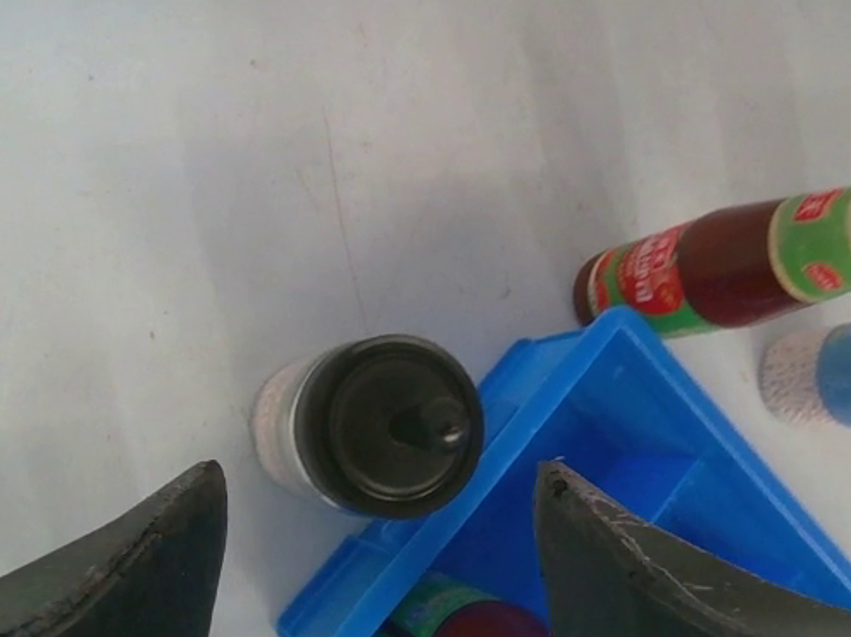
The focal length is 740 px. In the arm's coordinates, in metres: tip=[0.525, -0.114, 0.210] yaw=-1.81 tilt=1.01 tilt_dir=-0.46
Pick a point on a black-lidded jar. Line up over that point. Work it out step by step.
Black-lidded jar: pixel (369, 412)
Going straight down, the gripper lands at: (239, 468)
Gap right in the image: about 0.025 m
Gap up in the image: about 0.019 m
Image right, in the arm's axes = (cos(yaw), sin(yaw)) = (cos(-1.81), sin(-1.81)) = (-0.237, -0.972)
Image up, in the arm's axes = (-sin(yaw), cos(yaw)) = (0.972, -0.237)
Move = gap right * image right + gap up * image up = 0.025 * (-0.237, -0.972) + 0.019 * (0.972, -0.237) = (0.013, -0.029) m
New position = tip + move = (0.525, -0.114) + (0.013, -0.029) = (0.538, -0.143) m
Length of the move = sqrt(0.013^2 + (-0.029)^2) = 0.032 m
Lined up before moving (within 0.02 m)? 0.032 >= 0.02, so no
